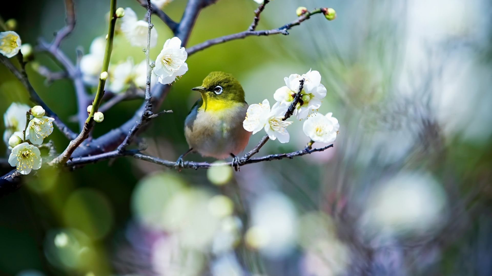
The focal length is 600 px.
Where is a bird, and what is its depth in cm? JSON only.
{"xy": [217, 120], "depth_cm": 41.8}
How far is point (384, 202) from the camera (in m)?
0.529
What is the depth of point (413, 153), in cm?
45.9
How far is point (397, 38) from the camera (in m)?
0.445
